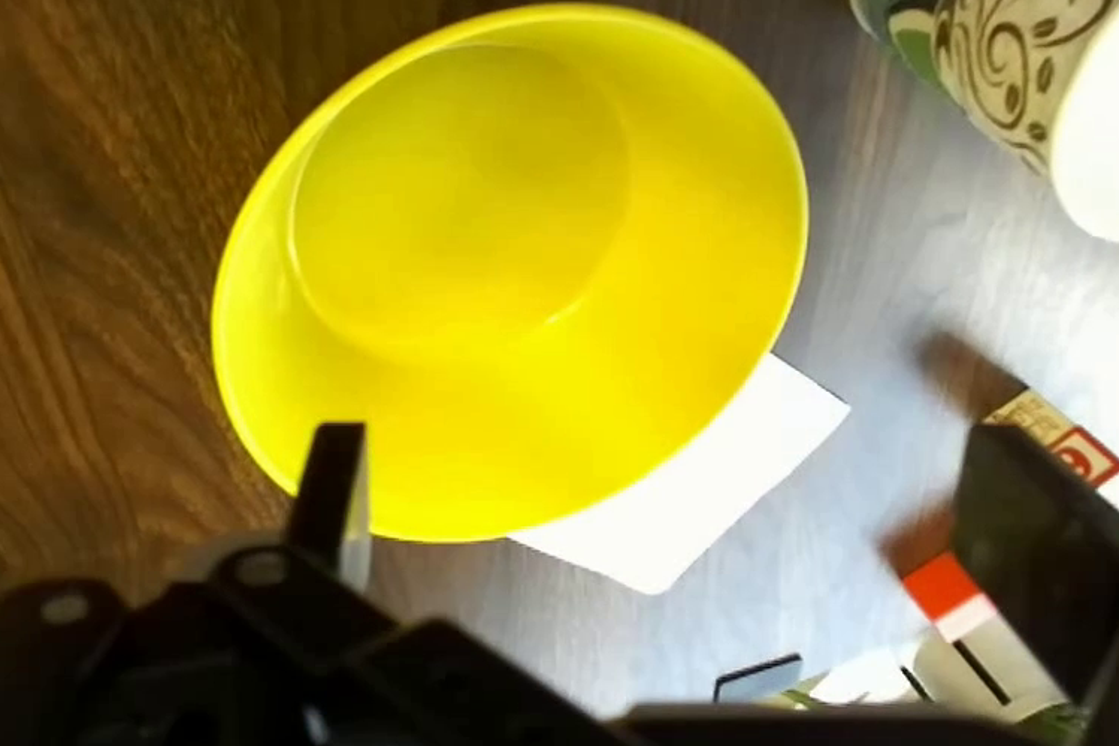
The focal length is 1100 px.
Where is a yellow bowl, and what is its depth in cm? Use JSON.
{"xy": [516, 256], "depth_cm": 37.4}
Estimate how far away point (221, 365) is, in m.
0.288
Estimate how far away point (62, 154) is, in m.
0.313
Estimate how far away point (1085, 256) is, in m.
0.470
